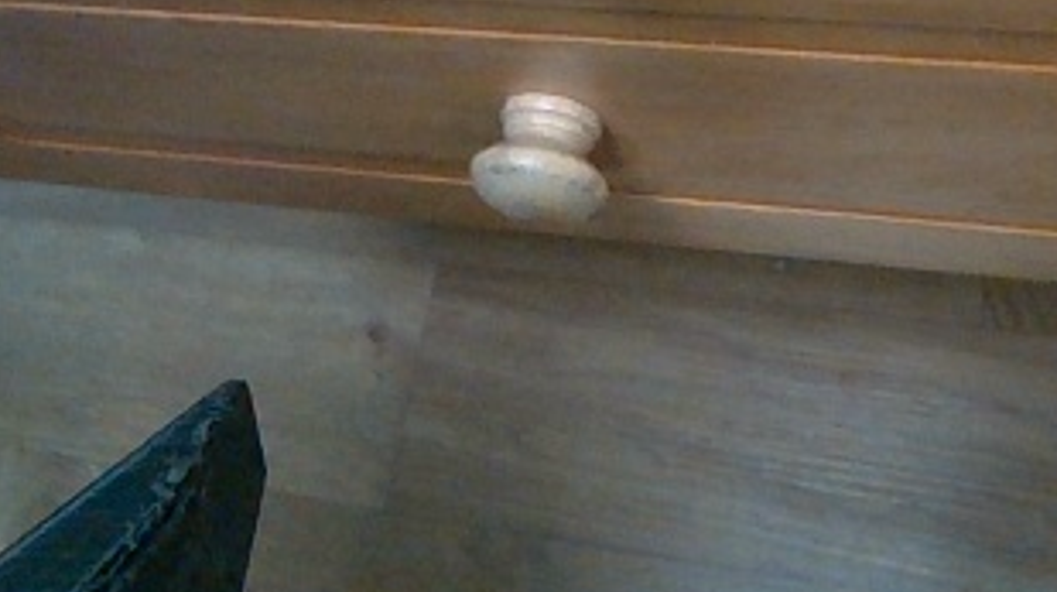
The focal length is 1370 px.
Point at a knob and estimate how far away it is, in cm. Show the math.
Pixel: (535, 179)
Edges: (540, 94), (540, 224)
Apparent size = 224 - 94 = 130 px
Physical size ~ 2.3 cm
Distance = focal length * physical size / apparent size = 1370 * 2.3 / 130 = 24.2 cm
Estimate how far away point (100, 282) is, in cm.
65.1
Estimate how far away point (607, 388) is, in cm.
58.5
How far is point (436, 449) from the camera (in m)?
0.586
